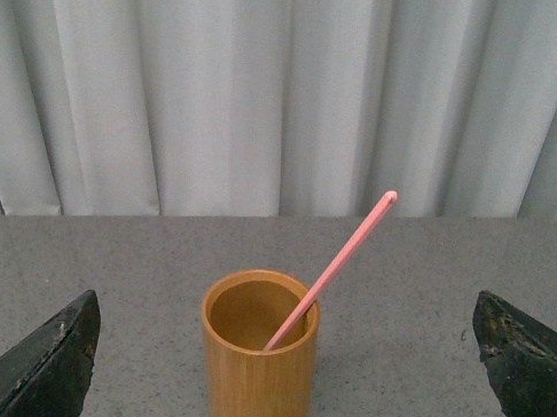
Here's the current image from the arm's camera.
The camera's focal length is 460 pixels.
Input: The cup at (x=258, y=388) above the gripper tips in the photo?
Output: no
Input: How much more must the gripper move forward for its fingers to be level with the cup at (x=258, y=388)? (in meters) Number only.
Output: 0.117
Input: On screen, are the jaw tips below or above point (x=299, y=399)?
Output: above
